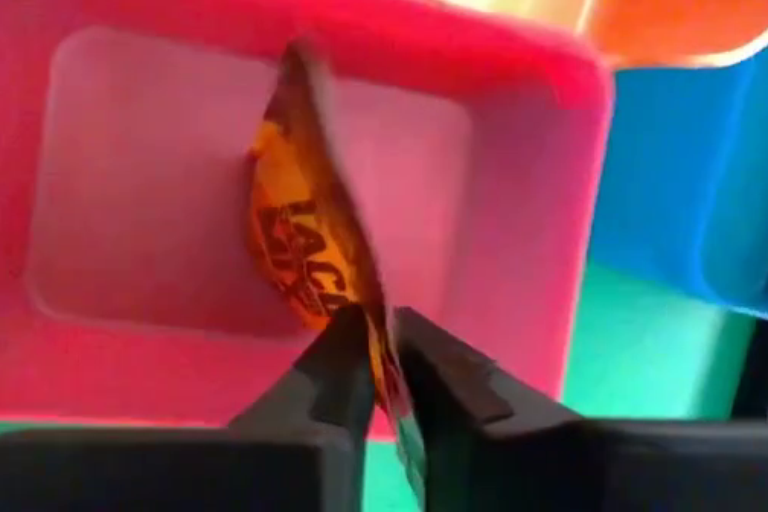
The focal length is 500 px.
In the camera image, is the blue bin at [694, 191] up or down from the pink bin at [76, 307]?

up

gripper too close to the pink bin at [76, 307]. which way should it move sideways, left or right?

right

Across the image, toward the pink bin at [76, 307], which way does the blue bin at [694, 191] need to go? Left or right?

left

